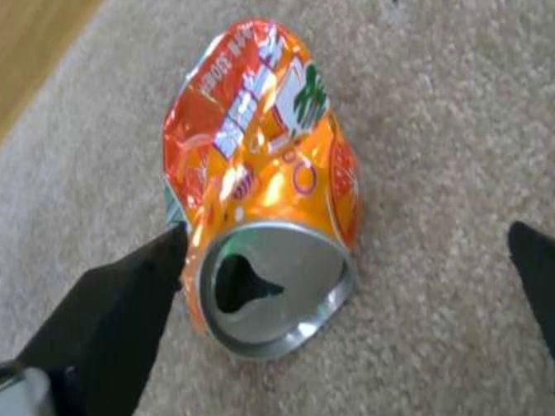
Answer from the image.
In terms of distance to the camera, between the crushed orange can at pixel (265, 192) and the spot at (7, 215) the larger belongs to the spot at (7, 215).
Of the spot at (304, 254) and the spot at (340, 56), the shallower in depth is the spot at (304, 254).
The z-distance from the camera to the spot at (213, 206) is 0.135 metres.
From where the picture was taken, the spot at (429, 237) is about 0.136 metres away.
The depth of the spot at (393, 281) is 0.139 metres.
The camera is separated from the spot at (278, 194) by 0.127 metres.
